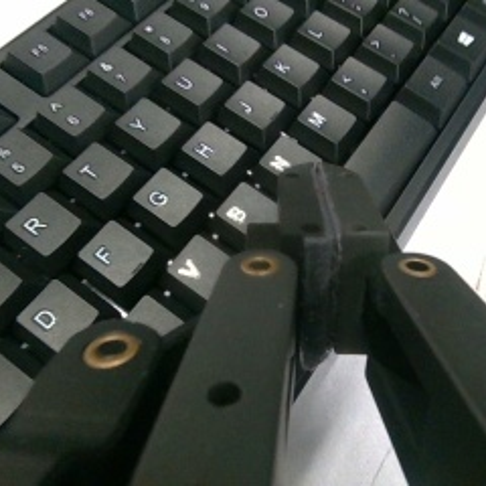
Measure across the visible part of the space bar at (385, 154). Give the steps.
Physical size ≈ 1.7 cm
Edge pixels: (364, 140), (413, 172)
Apparent size = √((413 − 364)² + (172 − 140)²) = 59 px
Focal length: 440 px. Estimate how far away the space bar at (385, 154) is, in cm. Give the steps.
Distance = focal length × physical size / apparent size = 440 × 1.7 / 59 = 12.7 cm
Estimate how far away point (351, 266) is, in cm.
8.4
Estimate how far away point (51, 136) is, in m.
0.119
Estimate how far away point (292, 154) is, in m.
0.121
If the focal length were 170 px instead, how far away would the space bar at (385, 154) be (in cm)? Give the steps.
Distance = focal length × physical size / apparent size = 170 × 1.7 / 59 = 4.9 cm
